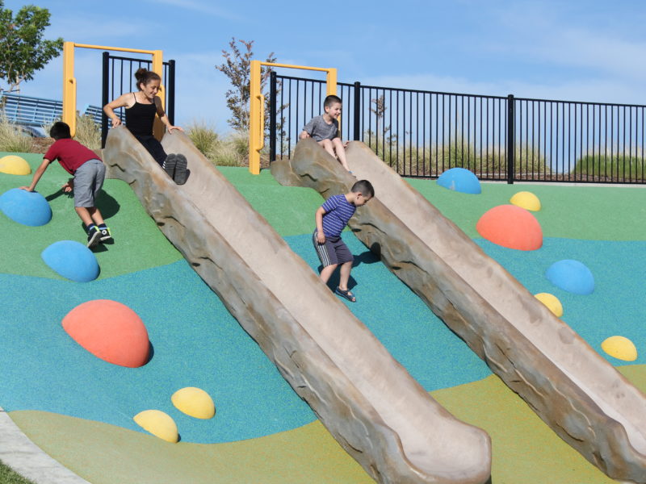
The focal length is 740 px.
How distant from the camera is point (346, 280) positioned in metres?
8.48

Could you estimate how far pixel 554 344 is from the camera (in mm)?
7883

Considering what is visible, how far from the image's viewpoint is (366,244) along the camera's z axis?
31.8 ft

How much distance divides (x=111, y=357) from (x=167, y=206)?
2673mm

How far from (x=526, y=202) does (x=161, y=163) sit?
6.27 m

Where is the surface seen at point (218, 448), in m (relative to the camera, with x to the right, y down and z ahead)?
(-0.82, 1.63, 5.82)

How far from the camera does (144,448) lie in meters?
5.30

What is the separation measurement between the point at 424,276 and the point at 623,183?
12207 millimetres

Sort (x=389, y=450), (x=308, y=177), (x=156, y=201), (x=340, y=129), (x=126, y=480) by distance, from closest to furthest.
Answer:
(x=126, y=480), (x=389, y=450), (x=156, y=201), (x=308, y=177), (x=340, y=129)

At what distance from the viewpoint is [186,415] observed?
6156 millimetres

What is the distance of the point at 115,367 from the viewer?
6.50 m

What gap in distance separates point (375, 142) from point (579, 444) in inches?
567

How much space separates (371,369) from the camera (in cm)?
687

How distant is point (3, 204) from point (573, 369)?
6.80 metres

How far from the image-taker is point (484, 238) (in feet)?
36.1

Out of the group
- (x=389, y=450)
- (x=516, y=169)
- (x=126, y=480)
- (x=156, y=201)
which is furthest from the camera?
(x=516, y=169)

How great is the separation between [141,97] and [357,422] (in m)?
6.25

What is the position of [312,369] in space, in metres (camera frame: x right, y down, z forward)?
(-0.09, 1.10, 6.33)

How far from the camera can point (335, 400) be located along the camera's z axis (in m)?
6.10

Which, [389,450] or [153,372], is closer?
[389,450]

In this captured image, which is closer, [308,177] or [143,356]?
[143,356]

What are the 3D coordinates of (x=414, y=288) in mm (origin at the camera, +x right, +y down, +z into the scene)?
(1090, 552, 8805)

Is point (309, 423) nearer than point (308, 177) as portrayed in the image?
Yes
